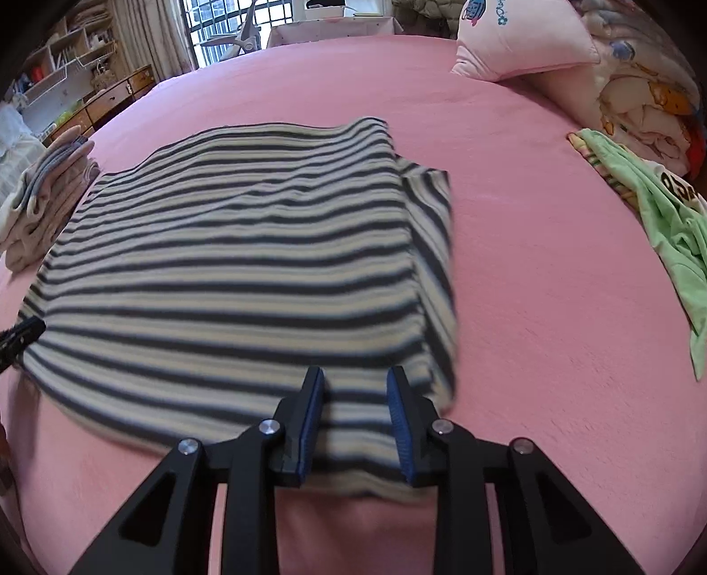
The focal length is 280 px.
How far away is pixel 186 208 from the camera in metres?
0.206

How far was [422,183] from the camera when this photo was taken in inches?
7.89

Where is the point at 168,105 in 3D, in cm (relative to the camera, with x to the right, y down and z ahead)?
(-48.6, -49.0, 47.9)

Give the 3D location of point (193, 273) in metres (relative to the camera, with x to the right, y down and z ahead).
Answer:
(-0.104, -0.010, 0.159)

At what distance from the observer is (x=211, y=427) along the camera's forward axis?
10.6 cm

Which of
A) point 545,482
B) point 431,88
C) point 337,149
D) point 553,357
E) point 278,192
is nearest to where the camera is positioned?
point 545,482

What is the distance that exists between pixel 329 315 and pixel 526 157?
295 mm

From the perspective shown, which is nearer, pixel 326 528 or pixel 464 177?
pixel 326 528

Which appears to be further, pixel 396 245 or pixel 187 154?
pixel 187 154

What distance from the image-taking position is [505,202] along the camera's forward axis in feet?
0.654

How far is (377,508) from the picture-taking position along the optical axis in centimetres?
9.1

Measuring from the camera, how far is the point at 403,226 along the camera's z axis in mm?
163

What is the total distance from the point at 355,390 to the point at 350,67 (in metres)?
0.625

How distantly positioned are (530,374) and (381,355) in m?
0.085

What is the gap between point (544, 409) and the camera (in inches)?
4.30

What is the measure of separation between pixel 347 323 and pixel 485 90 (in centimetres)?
55.3

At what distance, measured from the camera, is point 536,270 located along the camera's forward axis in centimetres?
16.0
